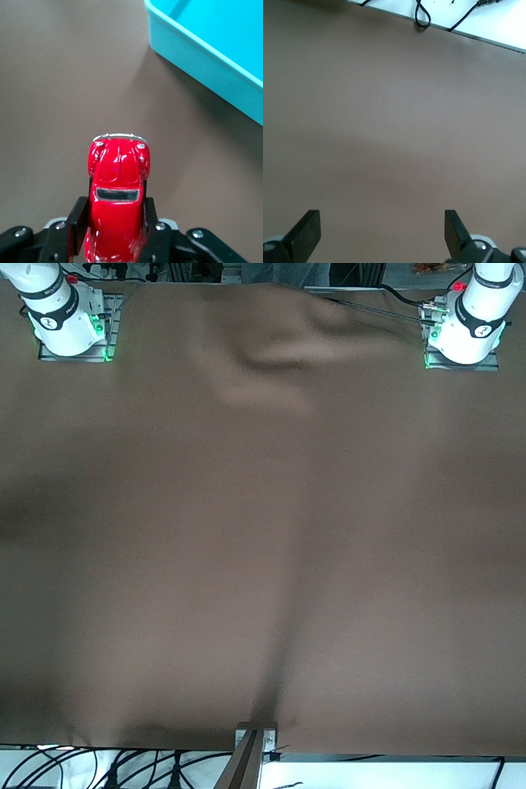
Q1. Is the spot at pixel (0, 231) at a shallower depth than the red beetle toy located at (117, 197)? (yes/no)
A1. No.

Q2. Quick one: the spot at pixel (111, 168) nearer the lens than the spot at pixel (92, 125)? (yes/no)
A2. Yes.

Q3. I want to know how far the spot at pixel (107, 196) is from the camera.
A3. 13.7 cm.

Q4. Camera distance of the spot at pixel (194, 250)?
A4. 10.0 cm.

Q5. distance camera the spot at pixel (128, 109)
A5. 28.9 cm.

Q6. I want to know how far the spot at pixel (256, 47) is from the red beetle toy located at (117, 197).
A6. 29.5 cm.

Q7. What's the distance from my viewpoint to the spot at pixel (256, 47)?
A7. 29.8 cm.

